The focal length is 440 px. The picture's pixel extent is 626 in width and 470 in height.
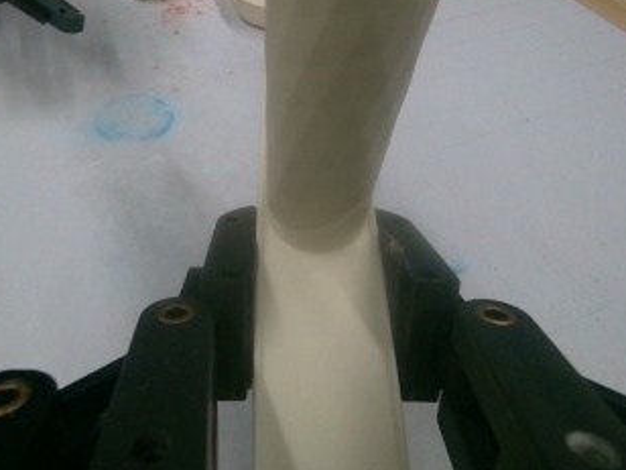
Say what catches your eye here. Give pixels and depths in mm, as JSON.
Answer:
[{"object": "brush handle", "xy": [340, 110], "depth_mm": 74}]

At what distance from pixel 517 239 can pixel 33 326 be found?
0.804 feet

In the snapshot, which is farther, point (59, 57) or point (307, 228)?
point (59, 57)

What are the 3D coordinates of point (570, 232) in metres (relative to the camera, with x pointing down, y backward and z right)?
(-0.001, -0.253, 0.139)

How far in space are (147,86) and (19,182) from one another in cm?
10.4

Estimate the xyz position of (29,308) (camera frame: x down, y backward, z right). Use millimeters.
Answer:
(34, -193, -131)

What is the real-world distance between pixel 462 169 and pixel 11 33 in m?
0.337

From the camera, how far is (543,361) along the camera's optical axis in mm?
65

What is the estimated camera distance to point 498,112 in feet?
1.008

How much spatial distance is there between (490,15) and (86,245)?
1.193 ft

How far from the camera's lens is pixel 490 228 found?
24.8cm

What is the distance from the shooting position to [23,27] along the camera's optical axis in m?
0.314

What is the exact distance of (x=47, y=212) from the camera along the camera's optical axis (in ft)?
0.733

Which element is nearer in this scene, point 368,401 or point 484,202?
point 368,401

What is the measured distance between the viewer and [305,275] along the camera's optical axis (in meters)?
0.091

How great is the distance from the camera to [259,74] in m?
0.306

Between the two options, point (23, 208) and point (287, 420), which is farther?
point (23, 208)

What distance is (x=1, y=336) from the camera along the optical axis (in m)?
0.184
